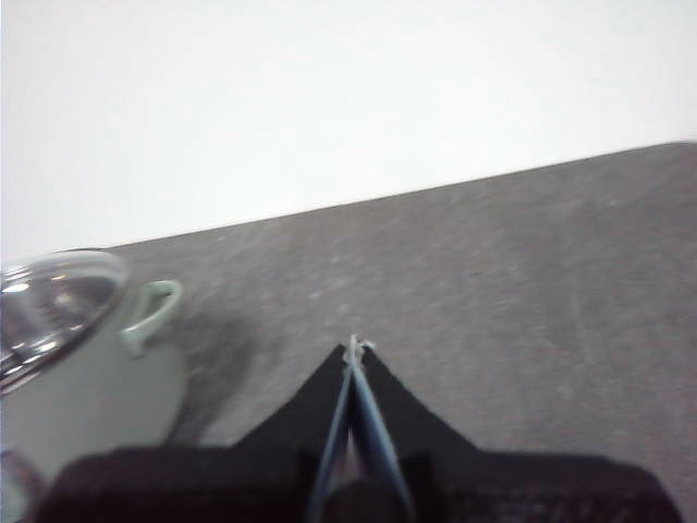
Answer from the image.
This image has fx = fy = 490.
Q: To drag the lid seen at <57, 294> toward the middle of the image, which side of it do you hold, right or left?
Options: right | left
A: right
Q: Suppose another picture is butted against this photo's left edge. Is the lid seen at <57, 294> nearer that shared border than the opposite edge?
Options: no | yes
A: yes
